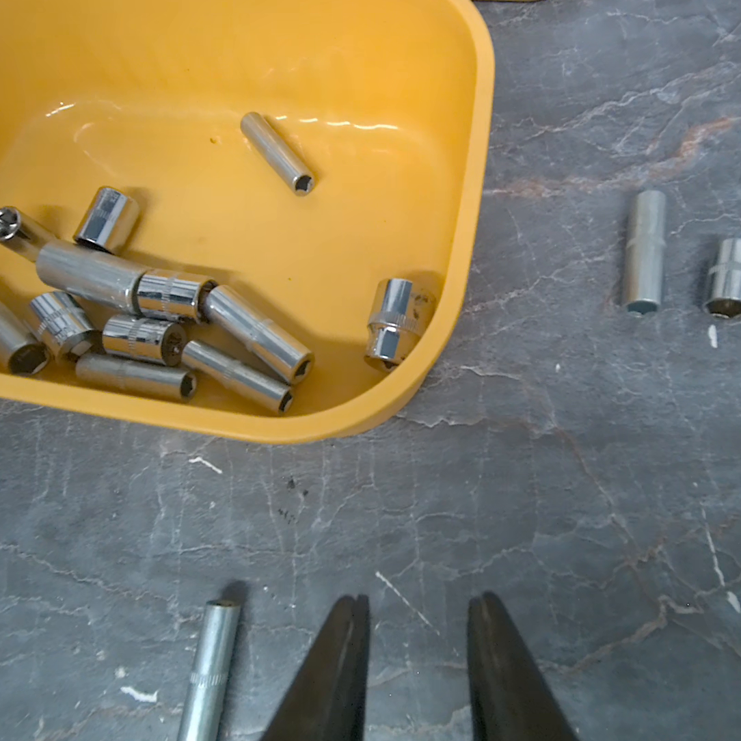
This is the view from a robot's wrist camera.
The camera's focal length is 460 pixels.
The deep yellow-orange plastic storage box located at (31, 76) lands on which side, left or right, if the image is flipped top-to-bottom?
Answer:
Left
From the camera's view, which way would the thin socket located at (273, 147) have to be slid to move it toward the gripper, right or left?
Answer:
Right
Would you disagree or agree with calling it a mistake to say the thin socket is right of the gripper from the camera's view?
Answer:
Agree
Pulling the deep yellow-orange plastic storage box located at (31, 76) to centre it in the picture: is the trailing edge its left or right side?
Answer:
Left
